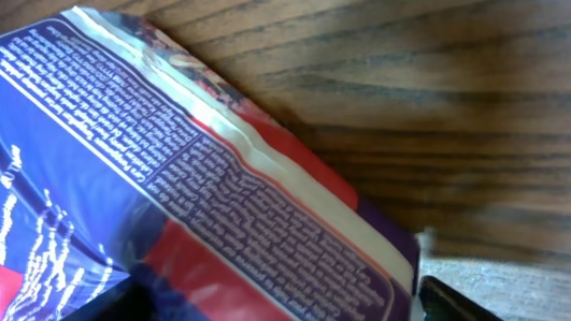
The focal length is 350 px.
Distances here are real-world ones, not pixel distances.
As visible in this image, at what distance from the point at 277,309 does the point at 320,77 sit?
0.064m

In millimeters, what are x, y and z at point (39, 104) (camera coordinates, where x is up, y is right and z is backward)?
(13, -57, -80)

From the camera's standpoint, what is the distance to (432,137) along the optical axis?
0.308 feet

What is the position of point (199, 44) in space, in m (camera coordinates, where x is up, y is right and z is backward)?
(0.038, -0.028, -0.114)

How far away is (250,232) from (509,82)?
2.75 inches

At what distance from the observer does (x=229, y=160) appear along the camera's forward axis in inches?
3.21

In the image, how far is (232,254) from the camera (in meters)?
0.070

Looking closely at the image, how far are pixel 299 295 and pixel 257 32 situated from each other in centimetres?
7.5

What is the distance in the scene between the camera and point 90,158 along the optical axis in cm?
7.7

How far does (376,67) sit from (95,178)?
0.074 metres

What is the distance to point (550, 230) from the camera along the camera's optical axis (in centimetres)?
8.9

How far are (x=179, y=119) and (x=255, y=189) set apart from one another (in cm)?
2.6

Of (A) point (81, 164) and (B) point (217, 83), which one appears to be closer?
(A) point (81, 164)

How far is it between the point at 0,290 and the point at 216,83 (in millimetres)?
92

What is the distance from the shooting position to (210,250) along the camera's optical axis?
7.0 cm

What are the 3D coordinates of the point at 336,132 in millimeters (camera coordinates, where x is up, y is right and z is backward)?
(8, 15, -105)

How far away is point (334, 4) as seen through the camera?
0.305ft

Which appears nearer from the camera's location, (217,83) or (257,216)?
(257,216)

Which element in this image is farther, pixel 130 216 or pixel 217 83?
pixel 217 83

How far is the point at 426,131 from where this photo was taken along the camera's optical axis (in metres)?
0.094

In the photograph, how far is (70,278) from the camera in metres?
0.085
